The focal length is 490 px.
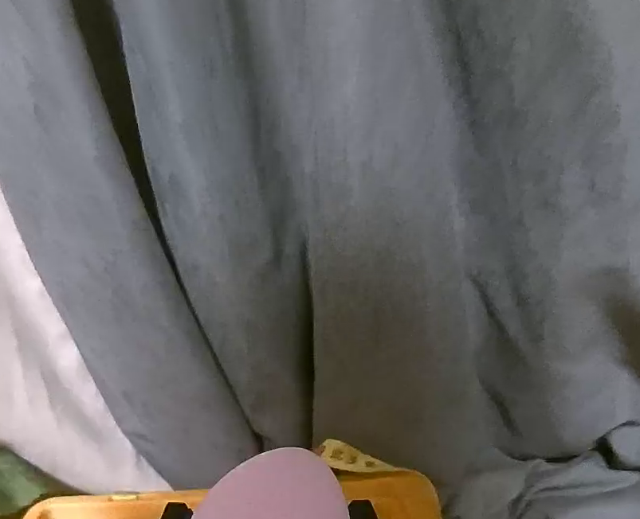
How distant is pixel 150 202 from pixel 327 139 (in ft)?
0.40

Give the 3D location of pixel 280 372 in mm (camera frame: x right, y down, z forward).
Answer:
(-28, 82, 347)

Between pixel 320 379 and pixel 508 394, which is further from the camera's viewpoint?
pixel 508 394

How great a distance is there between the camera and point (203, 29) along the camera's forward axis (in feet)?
0.98

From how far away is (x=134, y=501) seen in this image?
301 millimetres

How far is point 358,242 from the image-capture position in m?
0.30

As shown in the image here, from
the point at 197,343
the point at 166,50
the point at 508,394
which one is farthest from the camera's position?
the point at 508,394

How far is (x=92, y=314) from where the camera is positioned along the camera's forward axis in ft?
1.04

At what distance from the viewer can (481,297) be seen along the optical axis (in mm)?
391

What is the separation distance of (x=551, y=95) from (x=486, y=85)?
2.37 inches

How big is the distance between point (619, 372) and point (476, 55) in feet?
0.85

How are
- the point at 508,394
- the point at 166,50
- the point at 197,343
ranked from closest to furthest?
the point at 166,50
the point at 197,343
the point at 508,394

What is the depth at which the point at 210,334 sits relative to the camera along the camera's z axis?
33.1cm

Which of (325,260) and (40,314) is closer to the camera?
(325,260)

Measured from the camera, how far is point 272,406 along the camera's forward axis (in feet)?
1.15

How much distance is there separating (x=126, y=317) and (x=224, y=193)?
0.10m

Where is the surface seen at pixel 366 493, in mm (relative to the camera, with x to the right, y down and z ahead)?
(34, 157, 306)

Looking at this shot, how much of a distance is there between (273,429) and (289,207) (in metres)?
0.17

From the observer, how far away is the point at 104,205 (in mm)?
294

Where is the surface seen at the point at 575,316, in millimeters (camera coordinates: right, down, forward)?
(181, 30, 314)

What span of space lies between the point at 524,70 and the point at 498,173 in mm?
82

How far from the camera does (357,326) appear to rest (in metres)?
0.32
